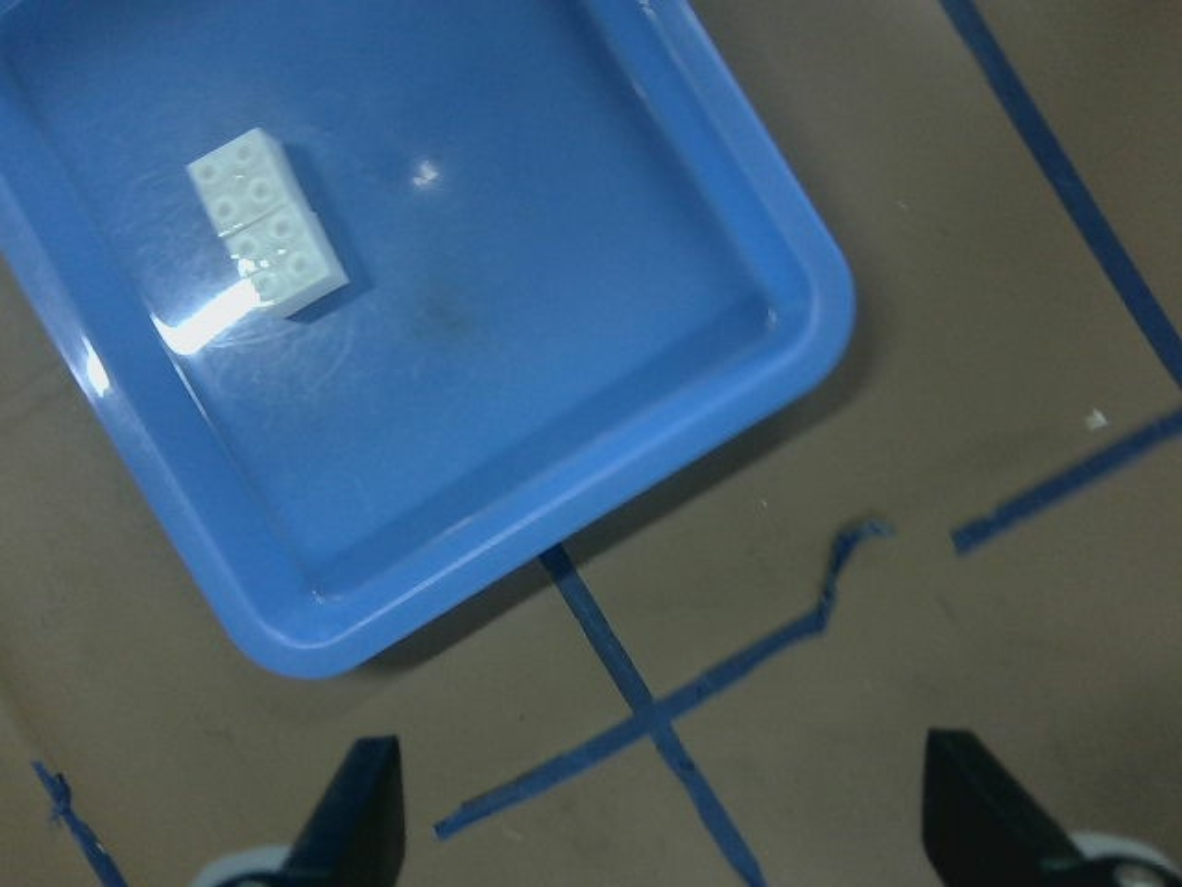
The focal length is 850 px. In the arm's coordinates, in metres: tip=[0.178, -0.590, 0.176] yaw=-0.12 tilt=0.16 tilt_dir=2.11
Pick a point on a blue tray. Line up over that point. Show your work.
Blue tray: at (593, 267)
Where the gripper would land: (671, 606)
Offset right in the image ≈ -0.028 m
Offset up in the image ≈ 0.135 m
Image right, in the arm's axes = (cos(yaw), sin(yaw)) = (cos(-0.12), sin(-0.12)) = (0.993, -0.120)
Image up, in the arm's axes = (-sin(yaw), cos(yaw)) = (0.120, 0.993)
Move = offset right · image right + offset up · image up = -0.028 · (0.993, -0.120) + 0.135 · (0.120, 0.993) = (-0.012, 0.137) m
New position = tip + move = (0.178, -0.590) + (-0.012, 0.137) = (0.166, -0.453) m
Distance to move = √((-0.012)² + 0.137²) = 0.138 m
Lined up already (within 0.02 m)? 0.138 ≥ 0.02, so no
